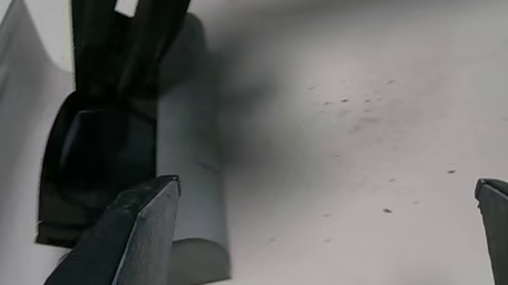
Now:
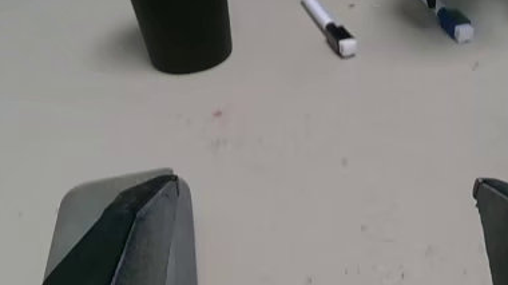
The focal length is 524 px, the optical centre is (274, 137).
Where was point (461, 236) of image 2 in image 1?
[440, 51]
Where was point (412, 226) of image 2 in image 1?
[399, 46]
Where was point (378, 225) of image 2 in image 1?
[371, 46]
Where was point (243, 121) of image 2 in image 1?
out of view
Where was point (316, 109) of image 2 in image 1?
out of view
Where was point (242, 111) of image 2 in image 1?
out of view
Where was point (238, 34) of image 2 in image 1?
out of view
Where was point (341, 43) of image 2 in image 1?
out of view
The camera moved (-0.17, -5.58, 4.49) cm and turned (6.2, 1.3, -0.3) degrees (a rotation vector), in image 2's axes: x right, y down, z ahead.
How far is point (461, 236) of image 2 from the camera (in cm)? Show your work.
Match in image 1: (440, 51)
Lens distortion: small
Corrected for the turn = (440, 51) rotated by (-6.2, -1.3, 0.3) degrees = (425, 110)
Shift in y = 110 − 236 = -126 px
Pixels from centre = 110 − 137 = -27 px
Depth = (focal length × move down − pixels from centre × move ahead) / shift = (524 × (-5.58) − (-27) × 4.49) / (-126) = (-2923.92 − (-121.23)) / (-126) = -2802.69 / (-126) = 22.2 cm
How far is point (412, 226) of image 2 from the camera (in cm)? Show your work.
Match in image 1: (399, 46)
Lens distortion: small
Corrected for the turn = (399, 46) rotated by (-6.2, -1.3, 0.3) degrees = (385, 104)
Shift in y = 104 − 226 = -122 px
Pixels from centre = 104 − 137 = -33 px
Depth = (focal length × move down − pixels from centre × move ahead) / shift = (524 × (-5.58) − (-33) × 4.49) / (-122) = (-2923.92 − (-148.17)) / (-122) = -2775.75 / (-122) = 22.8 cm
